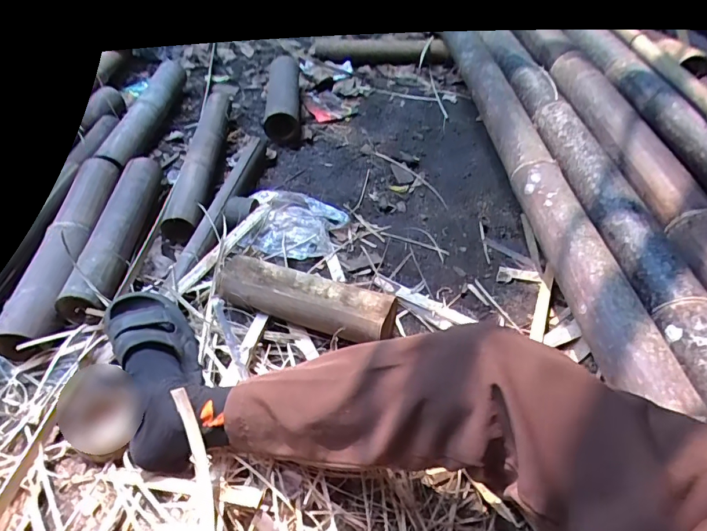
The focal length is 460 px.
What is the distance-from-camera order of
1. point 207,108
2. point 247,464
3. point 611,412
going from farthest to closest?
point 207,108 > point 247,464 > point 611,412

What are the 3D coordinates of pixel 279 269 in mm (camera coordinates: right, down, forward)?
(-122, 6, 751)

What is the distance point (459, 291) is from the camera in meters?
0.827

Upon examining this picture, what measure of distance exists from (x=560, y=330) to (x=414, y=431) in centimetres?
41.2

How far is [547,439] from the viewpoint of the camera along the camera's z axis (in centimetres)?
38.1

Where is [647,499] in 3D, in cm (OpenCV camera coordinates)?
(23.0, 18.3, 35.9)

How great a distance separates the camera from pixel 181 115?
1.245 m

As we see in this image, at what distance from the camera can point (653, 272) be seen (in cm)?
66.9

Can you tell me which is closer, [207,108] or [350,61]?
[207,108]

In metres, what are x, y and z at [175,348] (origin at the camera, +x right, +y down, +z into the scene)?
(-0.253, 0.118, 0.652)

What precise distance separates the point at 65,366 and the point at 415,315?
55.1 centimetres

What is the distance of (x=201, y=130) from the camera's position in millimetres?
1061

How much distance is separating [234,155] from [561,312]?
30.30 inches

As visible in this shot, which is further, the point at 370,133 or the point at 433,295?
the point at 370,133

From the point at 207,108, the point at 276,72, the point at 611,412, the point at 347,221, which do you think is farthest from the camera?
the point at 276,72

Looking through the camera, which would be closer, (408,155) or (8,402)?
(8,402)

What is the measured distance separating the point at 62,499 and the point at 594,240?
82.9 centimetres

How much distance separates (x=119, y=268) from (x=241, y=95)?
28.16 inches

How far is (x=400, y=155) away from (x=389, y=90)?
14.26 inches

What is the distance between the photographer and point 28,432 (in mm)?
627

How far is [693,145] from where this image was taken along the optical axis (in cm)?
89.4

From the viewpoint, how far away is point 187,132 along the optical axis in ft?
3.790

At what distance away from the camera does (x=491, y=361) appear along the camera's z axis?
1.302ft
